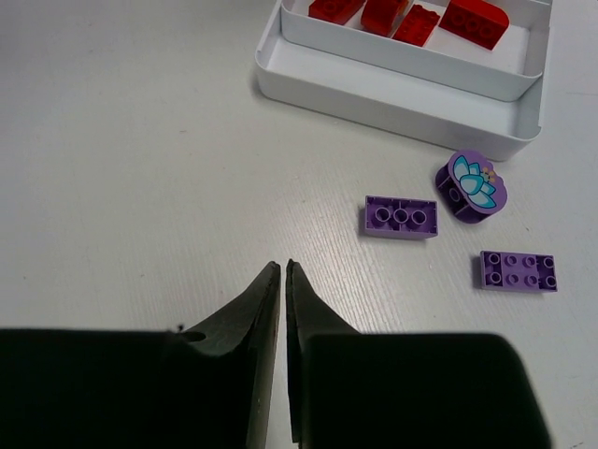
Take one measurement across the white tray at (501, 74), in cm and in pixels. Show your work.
Actual span ≈ 21.8 cm
Edges: (324, 50), (546, 50)
Span in pixels = 546 - 324 = 222 px
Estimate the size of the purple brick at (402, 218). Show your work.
Actual span ≈ 6.2 cm
Edges: (365, 216), (436, 220)
Span in pixels = √((436 - 365)² + (220 - 216)²) = 71 px
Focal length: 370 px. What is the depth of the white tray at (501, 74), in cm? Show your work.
Depth = focal length · actual span / span in pixels = 370 · 21.8 / 222 = 36.3 cm
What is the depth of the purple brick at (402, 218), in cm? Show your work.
Depth = focal length · actual span / span in pixels = 370 · 6.2 / 71 = 32.3 cm
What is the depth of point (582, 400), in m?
0.302
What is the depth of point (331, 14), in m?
0.374
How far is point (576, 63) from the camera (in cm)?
39.5
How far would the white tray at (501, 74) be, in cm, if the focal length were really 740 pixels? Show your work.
Depth = focal length · actual span / span in pixels = 740 · 21.8 / 222 = 72.7 cm
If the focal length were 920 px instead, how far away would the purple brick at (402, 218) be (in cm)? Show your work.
Depth = focal length · actual span / span in pixels = 920 · 6.2 / 71 = 80.3 cm
